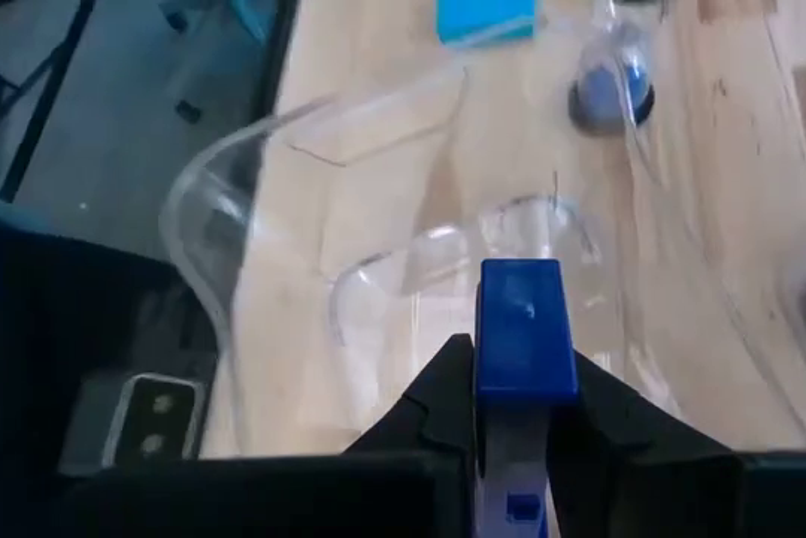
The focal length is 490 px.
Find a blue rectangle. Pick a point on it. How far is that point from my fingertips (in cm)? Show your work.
Where the fingertips would meet: at (513, 352), depth ≈ 10.9 cm
Blue rectangle: at (524, 342), depth ≈ 8.0 cm
Ahead = object depth − fingertip depth = 8.0 − 10.9 = -2.9 cm
Right of the fingertips ≈ -0.1 cm
Down from the fingertips ≈ -0.6 cm
Straight-line distance = √(ahead² + right² + down²) = √((-2.9)² + (-0.1)² + (-0.6)²) = 3.0 cm
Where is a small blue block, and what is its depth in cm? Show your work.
Location: (464, 21)
Edges: (438, 21), (532, 21)
Apparent size = 532 − 438 = 94 px
True size ≈ 5.8 cm
Depth = focal length × true size ÷ apparent size = 490 × 5.8 ÷ 94 = 30.2 cm
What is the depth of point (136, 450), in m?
0.21
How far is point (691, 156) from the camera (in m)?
0.26
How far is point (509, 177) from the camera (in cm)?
27.0
